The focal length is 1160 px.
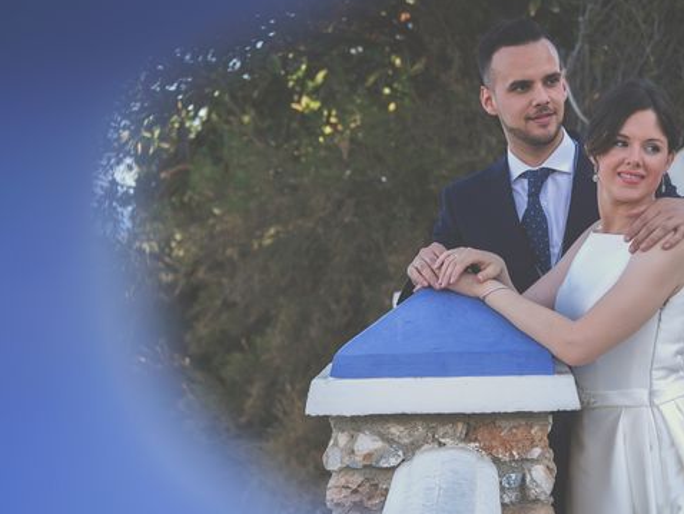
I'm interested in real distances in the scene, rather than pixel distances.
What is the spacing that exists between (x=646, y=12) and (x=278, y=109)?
378 centimetres

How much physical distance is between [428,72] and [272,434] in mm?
3876

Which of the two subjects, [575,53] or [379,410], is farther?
[575,53]

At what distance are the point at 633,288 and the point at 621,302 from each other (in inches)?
1.8

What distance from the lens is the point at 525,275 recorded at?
3.00 metres

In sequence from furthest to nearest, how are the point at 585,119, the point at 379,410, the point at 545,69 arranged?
the point at 585,119 > the point at 545,69 > the point at 379,410

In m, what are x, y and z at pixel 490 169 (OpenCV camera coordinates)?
(0.40, -0.24, 3.14)

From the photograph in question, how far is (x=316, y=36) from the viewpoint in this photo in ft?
36.3

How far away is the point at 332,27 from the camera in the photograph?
36.3ft

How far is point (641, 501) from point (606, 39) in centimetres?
852

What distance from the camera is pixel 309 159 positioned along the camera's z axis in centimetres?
1137

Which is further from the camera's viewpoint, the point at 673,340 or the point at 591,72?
the point at 591,72

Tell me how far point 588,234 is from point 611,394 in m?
0.40

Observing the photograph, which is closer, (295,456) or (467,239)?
(467,239)

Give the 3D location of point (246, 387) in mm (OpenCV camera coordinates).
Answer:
(-988, 1353, 12133)

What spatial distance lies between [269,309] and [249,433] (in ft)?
4.51

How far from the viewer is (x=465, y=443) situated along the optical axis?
228 cm

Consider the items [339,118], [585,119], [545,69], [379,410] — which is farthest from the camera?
[339,118]

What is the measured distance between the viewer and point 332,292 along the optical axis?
11.0 m

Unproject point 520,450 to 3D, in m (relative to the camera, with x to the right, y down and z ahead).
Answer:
(0.35, 0.38, 2.29)

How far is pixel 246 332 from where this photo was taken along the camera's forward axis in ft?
41.4

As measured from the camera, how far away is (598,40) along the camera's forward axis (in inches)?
410

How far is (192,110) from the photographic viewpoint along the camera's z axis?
10.9 meters
